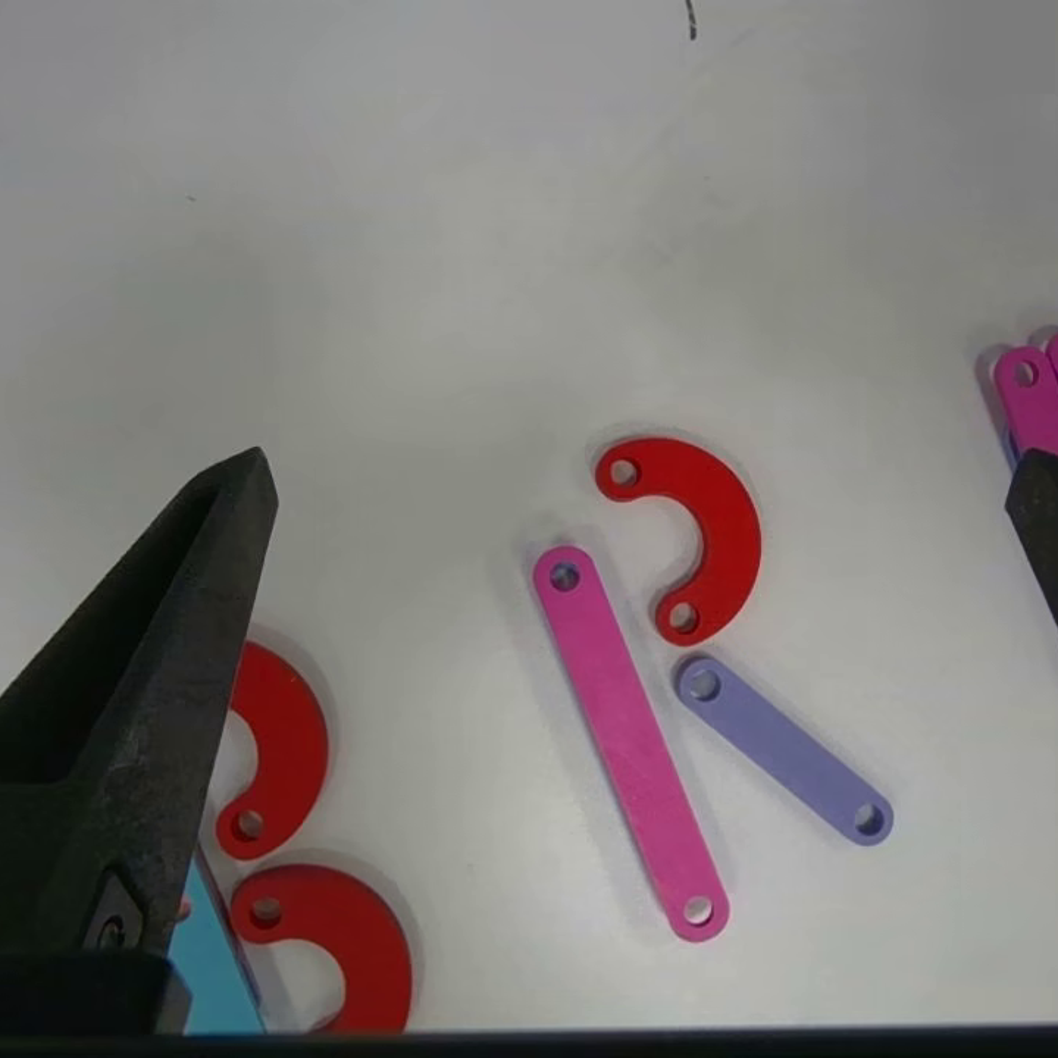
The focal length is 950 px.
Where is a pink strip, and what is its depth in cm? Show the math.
Pixel: (614, 703)
Edges: (552, 549), (707, 938)
Size in the image = sqrt((707 - 552)^2 + (938 - 549)^2) = 419 px
True size: about 13.1 cm
Depth = focal length * true size / size in the image = 950 * 13.1 / 419 = 29.7 cm
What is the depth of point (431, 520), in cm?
30.5
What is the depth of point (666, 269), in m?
0.319
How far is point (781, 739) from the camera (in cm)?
30.9
